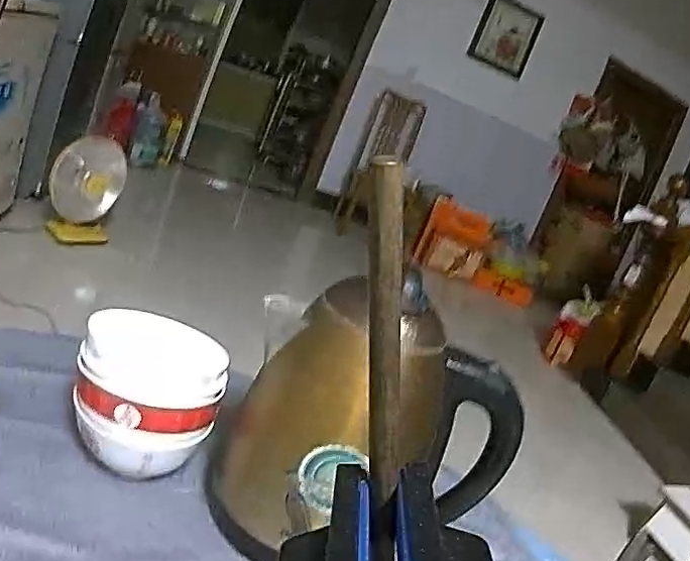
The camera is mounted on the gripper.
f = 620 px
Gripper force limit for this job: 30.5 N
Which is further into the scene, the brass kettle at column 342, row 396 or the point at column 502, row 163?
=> the point at column 502, row 163
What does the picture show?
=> A gripper holds a wooden stick over a cloth-covered table with a kettle and stacked bowls, with a tiled room behind.
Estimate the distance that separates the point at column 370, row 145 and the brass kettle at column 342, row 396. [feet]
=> roughly 14.3 feet
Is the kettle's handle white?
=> No, it's black.
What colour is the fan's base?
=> The fan's base is yellow.
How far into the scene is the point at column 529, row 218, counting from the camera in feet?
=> roughly 16.3 feet
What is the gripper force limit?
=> 30.5 N
